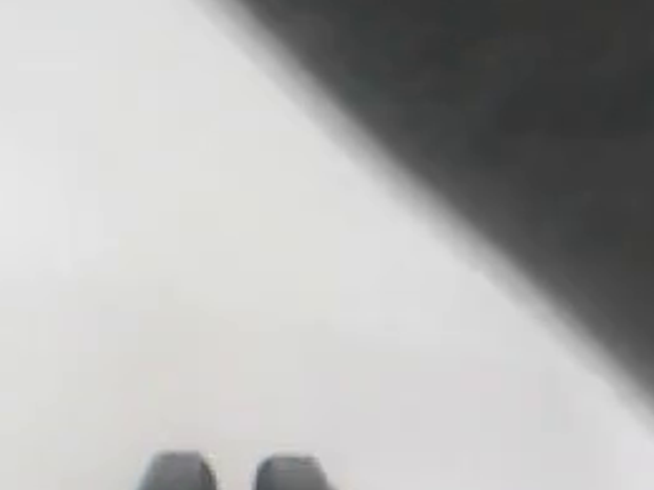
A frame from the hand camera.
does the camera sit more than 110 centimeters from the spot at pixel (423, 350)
no
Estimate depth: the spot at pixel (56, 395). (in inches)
Around 26 inches.
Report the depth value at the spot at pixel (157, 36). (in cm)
About 59 centimeters from the camera.
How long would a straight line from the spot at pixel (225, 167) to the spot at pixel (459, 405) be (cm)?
The distance is about 17 centimeters.
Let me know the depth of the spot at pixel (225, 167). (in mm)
Its depth is about 612 millimeters.
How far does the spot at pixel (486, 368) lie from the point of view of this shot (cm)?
64 centimeters from the camera.
